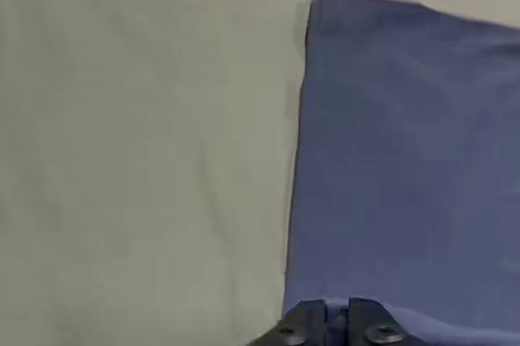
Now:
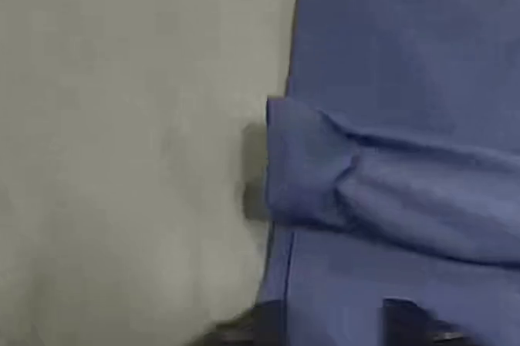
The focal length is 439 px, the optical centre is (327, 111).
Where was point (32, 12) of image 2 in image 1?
[88, 100]
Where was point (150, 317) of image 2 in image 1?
[196, 333]
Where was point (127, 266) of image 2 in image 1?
[178, 295]
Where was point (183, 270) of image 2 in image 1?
[221, 297]
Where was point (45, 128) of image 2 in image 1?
[106, 191]
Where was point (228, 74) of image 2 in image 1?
[250, 148]
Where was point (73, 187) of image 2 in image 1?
[132, 236]
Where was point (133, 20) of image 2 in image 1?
[172, 107]
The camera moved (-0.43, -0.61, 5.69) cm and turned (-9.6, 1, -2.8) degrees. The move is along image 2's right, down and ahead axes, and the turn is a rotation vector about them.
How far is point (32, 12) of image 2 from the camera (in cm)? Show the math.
Match in image 1: (88, 100)
Lens distortion: too large to triangulate
Depth ~ 19.0 cm
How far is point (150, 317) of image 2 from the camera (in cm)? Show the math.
Match in image 1: (196, 333)
Lens distortion: too large to triangulate
Depth ~ 14.2 cm
